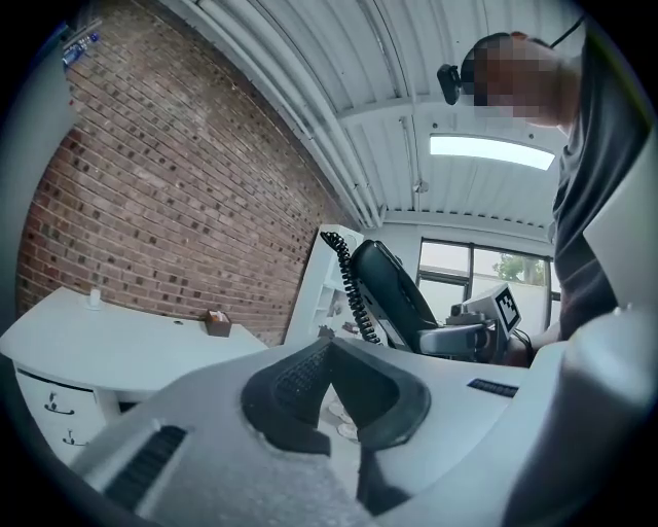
Query: depth from camera for the point at (345,177)
Result: Roughly 1.75 meters.
Query: Let me know the depth of the point at (373,289).
Result: Roughly 0.14 meters.
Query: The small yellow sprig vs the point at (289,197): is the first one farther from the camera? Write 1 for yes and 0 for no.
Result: Not visible.
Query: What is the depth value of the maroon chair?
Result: Not found.
Query: Is the handset at less than 0.064 meters from the camera? Write 1 for yes and 0 for no.
Result: 0
